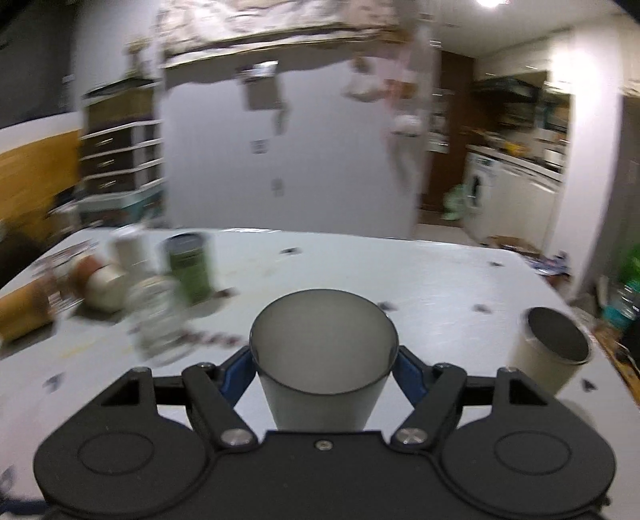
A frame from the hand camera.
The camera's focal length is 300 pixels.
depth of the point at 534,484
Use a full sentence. The photo places the point at 534,484 at a depth of 3.6 cm.
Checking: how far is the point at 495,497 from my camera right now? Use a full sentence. The point at 495,497 is at a depth of 3.7 cm.
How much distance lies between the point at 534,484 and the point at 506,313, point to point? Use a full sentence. The real-world distance between the point at 534,484 and the point at 506,313 is approximately 43.3 cm.
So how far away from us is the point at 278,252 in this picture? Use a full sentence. The camera is separated from the point at 278,252 by 54.4 cm.
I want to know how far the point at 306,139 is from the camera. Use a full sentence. In camera coordinates, the point at 306,139 has a depth of 106.6 cm.
